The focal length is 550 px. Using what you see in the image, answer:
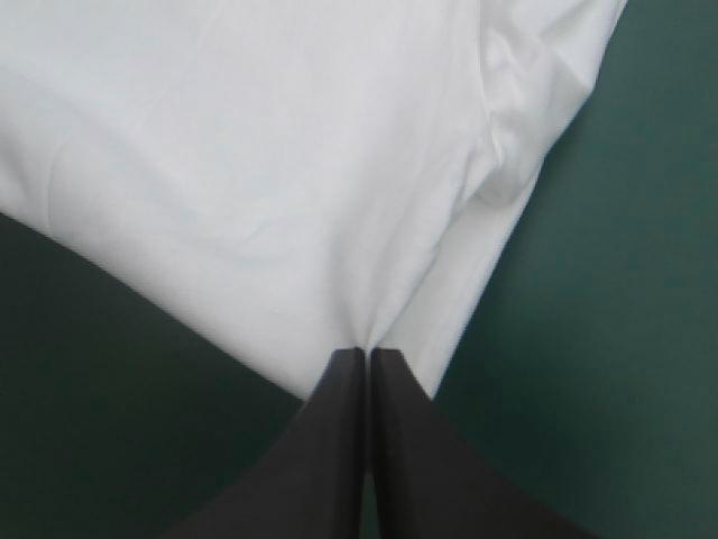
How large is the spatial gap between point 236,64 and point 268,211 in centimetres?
7.1

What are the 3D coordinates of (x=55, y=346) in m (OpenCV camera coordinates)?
(-0.139, 0.047, 0.258)

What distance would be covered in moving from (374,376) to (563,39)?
167 mm

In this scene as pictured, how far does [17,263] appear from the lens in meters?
0.270

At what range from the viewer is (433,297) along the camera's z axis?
7.74 inches

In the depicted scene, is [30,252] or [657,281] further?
[30,252]

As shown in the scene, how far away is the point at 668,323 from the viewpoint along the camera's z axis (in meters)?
0.197

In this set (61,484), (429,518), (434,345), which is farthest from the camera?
(61,484)

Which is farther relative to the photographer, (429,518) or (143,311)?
(143,311)

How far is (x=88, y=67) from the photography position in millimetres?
228

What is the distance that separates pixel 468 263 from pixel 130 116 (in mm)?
142

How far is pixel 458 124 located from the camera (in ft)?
0.680

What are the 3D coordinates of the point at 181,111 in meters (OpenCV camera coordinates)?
(-0.070, -0.052, 0.222)

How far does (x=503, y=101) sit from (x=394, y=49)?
0.050 metres

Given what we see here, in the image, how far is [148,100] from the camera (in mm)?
223

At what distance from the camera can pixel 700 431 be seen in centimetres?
18.8

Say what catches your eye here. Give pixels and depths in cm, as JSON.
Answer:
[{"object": "T-shirt", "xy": [281, 170], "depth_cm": 21.1}]

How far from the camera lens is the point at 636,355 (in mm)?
197
